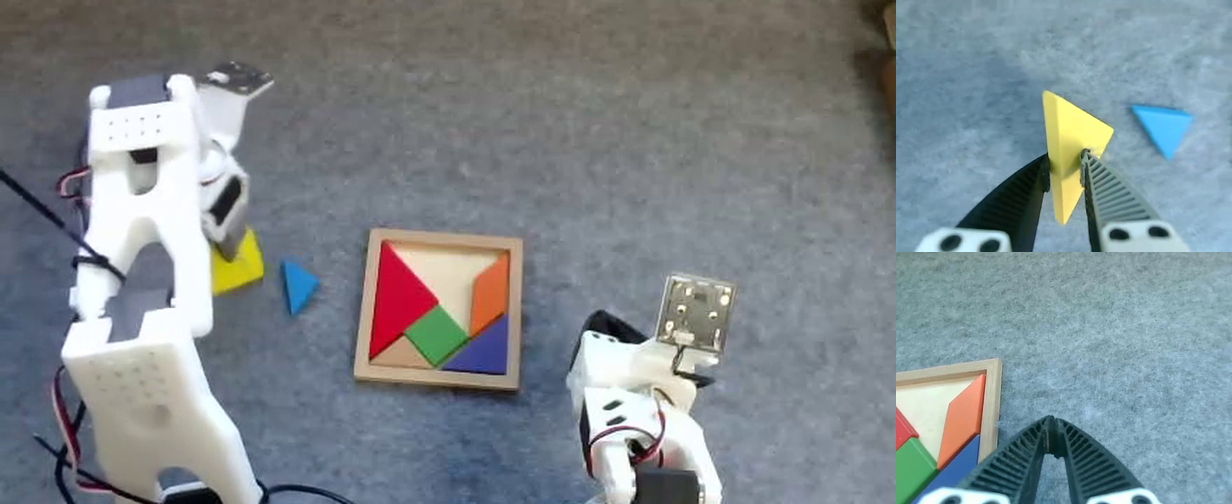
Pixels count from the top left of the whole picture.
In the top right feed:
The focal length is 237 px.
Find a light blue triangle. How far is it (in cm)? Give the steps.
Location: (1163, 128)
Opposite edges: (1131, 111), (1182, 138)
Size in the image = sqrt((1182 - 1131)**2 + (138 - 111)**2) = 58 px
Real size ~ 3.4 cm
Depth = focal length * real size / size in the image = 237 * 3.4 / 58 = 13.9 cm
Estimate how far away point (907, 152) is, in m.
0.15
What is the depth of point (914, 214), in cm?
17.4
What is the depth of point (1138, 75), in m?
0.13
